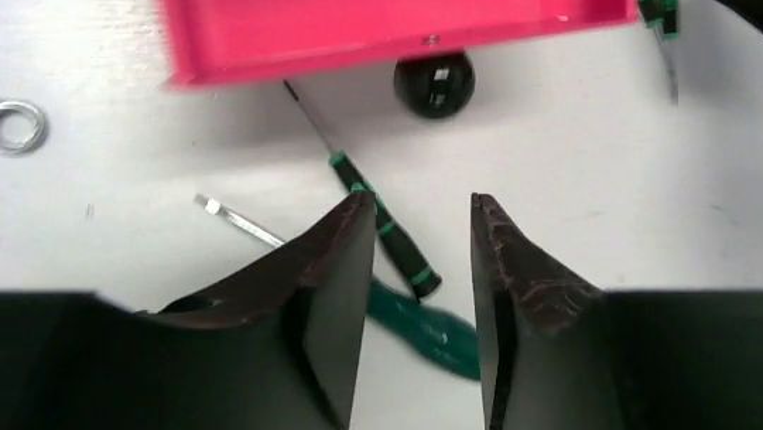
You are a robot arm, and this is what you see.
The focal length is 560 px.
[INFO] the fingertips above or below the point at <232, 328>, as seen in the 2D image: above
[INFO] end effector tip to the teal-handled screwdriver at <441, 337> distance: 193 mm
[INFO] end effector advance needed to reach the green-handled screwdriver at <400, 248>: 73 mm
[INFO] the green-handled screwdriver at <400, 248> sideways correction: 19 mm to the left
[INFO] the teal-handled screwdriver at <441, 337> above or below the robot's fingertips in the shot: below
